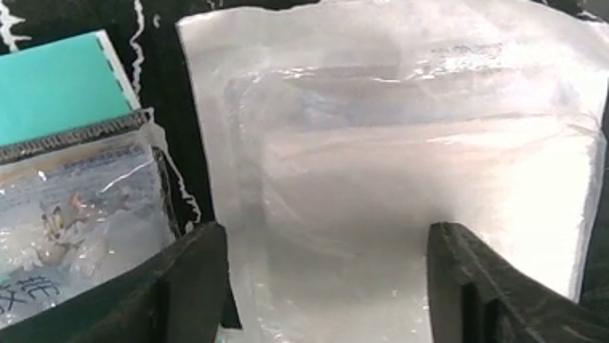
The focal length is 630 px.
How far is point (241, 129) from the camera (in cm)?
14.7
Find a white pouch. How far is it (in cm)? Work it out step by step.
Pixel: (364, 124)
Opposite edges: (214, 202), (599, 171)
Apparent size = sqrt((599 - 214)^2 + (202 - 171)^2) = 386 px
Real size ≈ 9.5 cm
Depth = focal length * real size / apparent size = 630 * 9.5 / 386 = 15.5 cm
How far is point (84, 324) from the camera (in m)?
0.079
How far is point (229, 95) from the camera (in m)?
0.144
